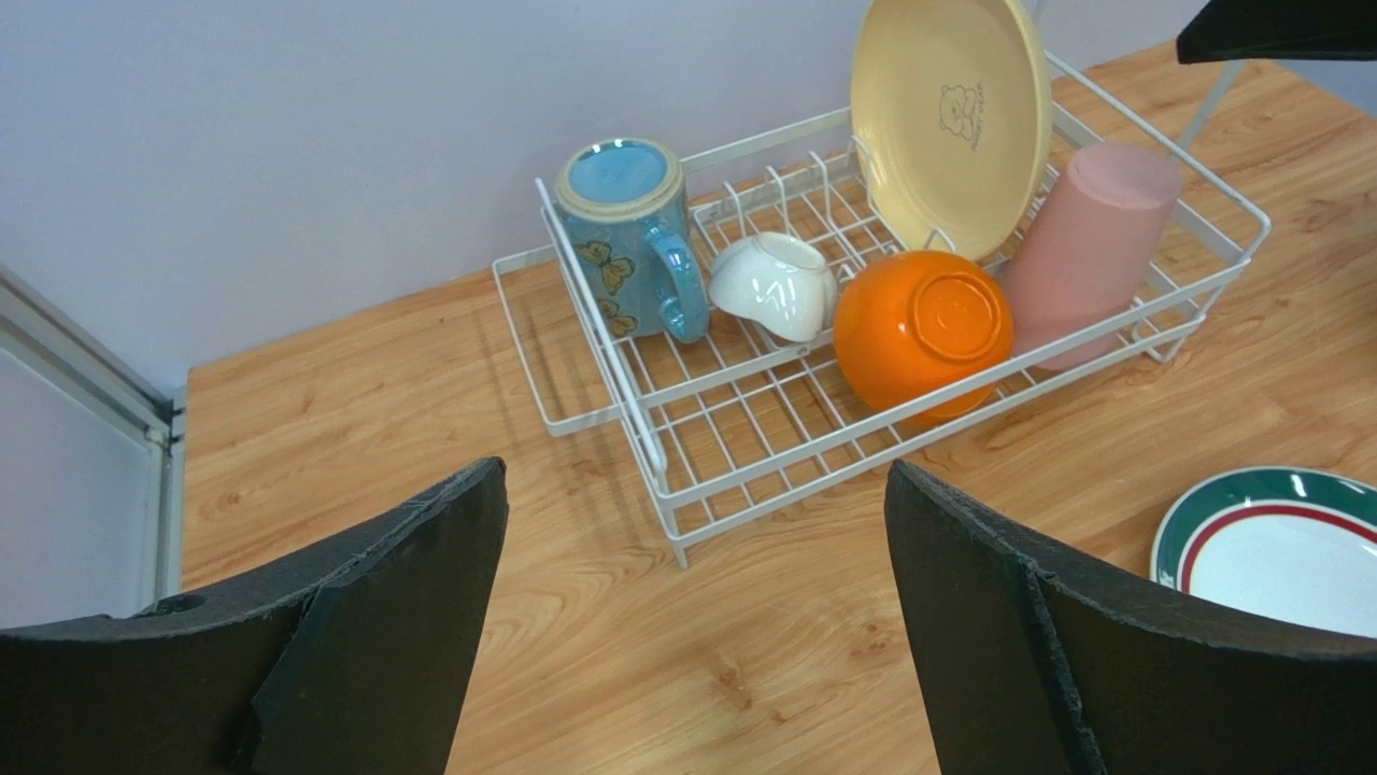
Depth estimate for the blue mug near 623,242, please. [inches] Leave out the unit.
17.5

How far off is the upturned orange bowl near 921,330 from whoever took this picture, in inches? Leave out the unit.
16.1

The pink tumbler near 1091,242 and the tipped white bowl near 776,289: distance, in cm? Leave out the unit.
18.6

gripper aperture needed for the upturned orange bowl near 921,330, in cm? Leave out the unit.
10.4

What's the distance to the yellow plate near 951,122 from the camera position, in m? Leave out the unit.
0.486

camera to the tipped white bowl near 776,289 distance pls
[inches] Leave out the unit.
18.1

